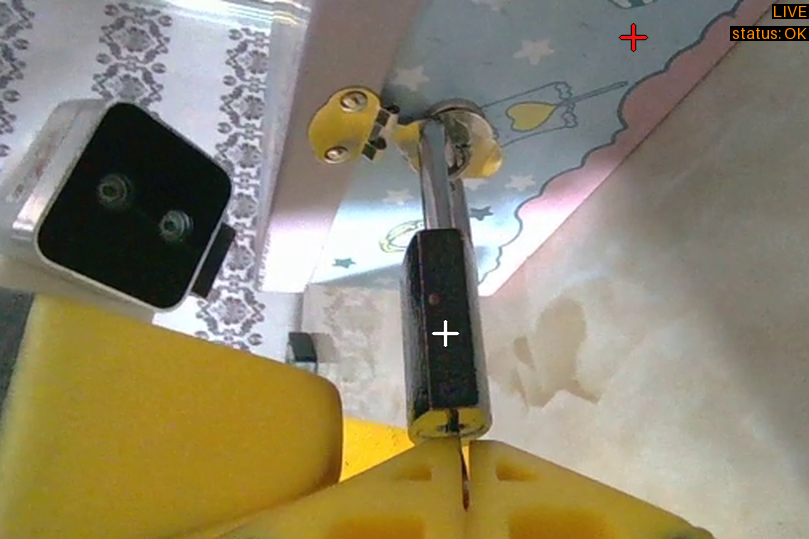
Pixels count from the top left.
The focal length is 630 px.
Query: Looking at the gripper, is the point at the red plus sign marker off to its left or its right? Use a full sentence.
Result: The point at the red plus sign marker lies to the gripper's right.
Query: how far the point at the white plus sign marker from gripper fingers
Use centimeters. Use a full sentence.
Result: The distance separating the point at the white plus sign marker from the fingertips is 2.1 cm.
